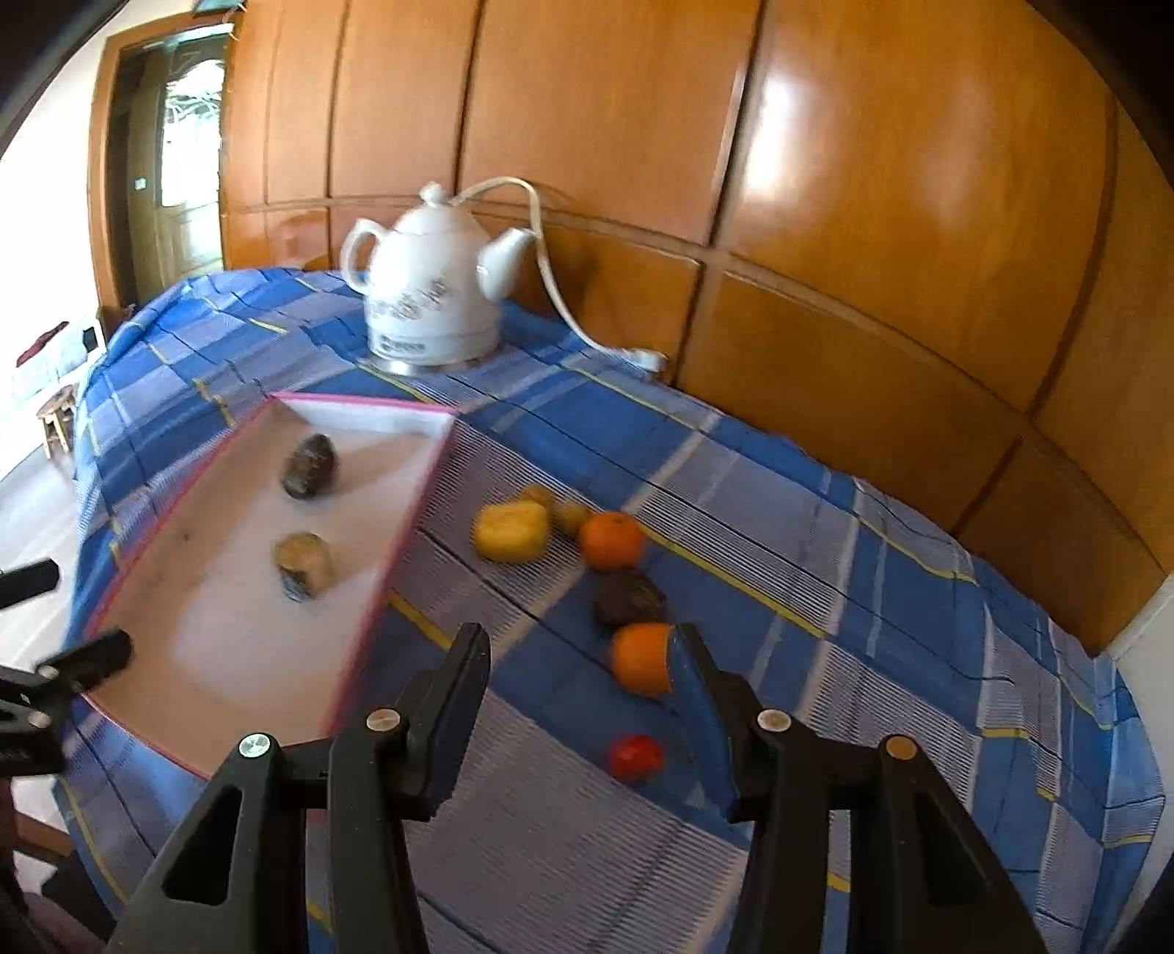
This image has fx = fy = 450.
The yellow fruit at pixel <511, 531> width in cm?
4.9 cm.
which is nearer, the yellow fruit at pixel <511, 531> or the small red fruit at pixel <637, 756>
The small red fruit.
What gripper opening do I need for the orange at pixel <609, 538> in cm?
4.0 cm.
